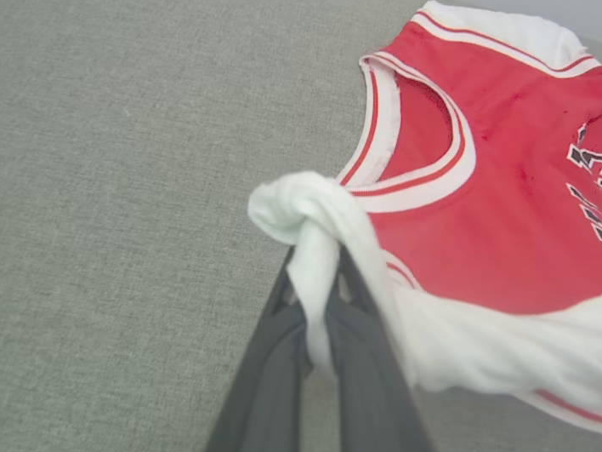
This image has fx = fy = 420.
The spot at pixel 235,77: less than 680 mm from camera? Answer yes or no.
Yes.

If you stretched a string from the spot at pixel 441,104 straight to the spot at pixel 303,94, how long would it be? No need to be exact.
97 mm.

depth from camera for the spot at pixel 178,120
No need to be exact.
256 mm.

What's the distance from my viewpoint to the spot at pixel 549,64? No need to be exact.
309 mm.

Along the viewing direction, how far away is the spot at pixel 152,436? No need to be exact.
177 mm.

